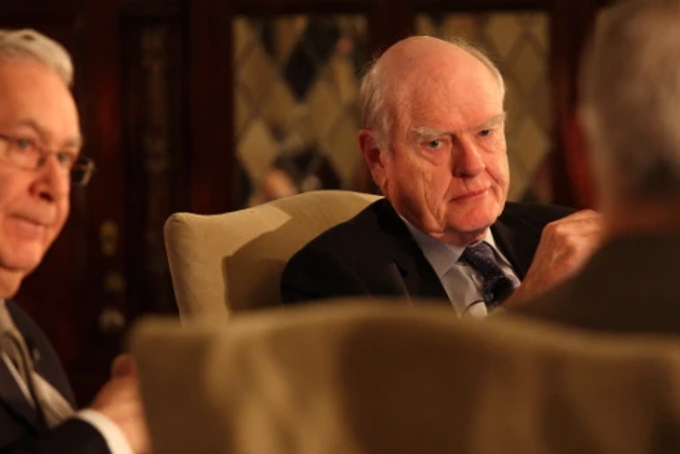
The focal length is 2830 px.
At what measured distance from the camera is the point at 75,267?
8657 millimetres

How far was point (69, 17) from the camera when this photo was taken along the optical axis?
852cm

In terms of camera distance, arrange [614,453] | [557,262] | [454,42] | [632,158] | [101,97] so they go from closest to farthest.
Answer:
[614,453] < [632,158] < [557,262] < [454,42] < [101,97]

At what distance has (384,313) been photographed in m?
1.90

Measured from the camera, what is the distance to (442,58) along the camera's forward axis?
493cm

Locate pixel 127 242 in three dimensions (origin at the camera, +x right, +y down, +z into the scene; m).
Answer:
(-0.66, 0.05, 8.87)

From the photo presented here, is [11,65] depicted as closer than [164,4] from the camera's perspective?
Yes

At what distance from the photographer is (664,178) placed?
84.4 inches

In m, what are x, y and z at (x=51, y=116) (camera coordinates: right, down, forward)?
(-0.33, -0.13, 3.22)

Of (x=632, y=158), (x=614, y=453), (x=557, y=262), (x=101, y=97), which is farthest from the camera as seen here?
(x=101, y=97)

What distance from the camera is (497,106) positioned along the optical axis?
496 cm

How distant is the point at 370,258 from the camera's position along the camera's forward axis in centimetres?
468

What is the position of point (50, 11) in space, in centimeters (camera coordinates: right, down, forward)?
(-87, -64, 848)

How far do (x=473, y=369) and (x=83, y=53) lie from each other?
683cm

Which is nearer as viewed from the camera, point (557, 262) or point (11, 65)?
point (11, 65)

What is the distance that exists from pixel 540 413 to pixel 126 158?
7142 mm

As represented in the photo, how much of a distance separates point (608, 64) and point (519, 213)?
3039mm

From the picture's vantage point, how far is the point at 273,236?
15.8ft

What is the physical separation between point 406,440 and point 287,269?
2.72 meters

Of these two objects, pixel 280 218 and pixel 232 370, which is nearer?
pixel 232 370

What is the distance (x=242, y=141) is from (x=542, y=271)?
4889mm

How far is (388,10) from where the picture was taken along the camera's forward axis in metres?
9.17

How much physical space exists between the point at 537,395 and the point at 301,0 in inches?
289
